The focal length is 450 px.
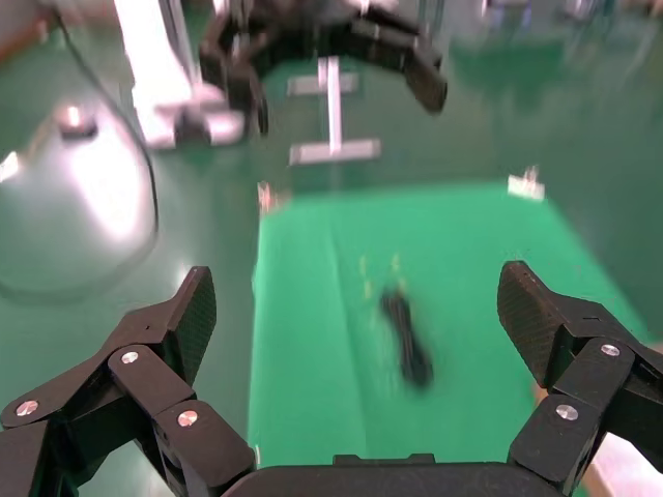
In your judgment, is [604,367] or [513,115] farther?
[513,115]

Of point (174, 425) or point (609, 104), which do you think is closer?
point (174, 425)

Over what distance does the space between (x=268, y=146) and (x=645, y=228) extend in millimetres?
769

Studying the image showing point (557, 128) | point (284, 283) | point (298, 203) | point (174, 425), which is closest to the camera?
point (174, 425)

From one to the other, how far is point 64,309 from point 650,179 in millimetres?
1125

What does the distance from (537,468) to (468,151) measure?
101.9 centimetres

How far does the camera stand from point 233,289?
2.308 feet

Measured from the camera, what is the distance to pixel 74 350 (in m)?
0.615

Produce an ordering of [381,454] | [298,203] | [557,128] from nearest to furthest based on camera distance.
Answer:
1. [381,454]
2. [298,203]
3. [557,128]

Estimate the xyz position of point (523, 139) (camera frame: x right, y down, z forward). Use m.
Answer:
(0.449, -0.256, 1.061)

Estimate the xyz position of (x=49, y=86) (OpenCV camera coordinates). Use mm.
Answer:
(-822, -472, 1301)

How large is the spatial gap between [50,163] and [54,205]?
0.173 metres

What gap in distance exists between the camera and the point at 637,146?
1042mm

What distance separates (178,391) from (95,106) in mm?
1308

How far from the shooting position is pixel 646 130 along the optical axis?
1091mm

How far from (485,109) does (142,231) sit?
89.0 cm

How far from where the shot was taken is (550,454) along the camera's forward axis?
2.82 inches

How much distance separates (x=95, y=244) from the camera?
0.778m

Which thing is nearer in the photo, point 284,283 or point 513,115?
point 284,283

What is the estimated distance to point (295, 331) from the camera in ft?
2.109

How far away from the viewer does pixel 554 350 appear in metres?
0.115

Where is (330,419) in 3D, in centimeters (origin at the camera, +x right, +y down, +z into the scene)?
(-0.1, 20.9, 54.8)

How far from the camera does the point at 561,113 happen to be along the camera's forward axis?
3.797 ft
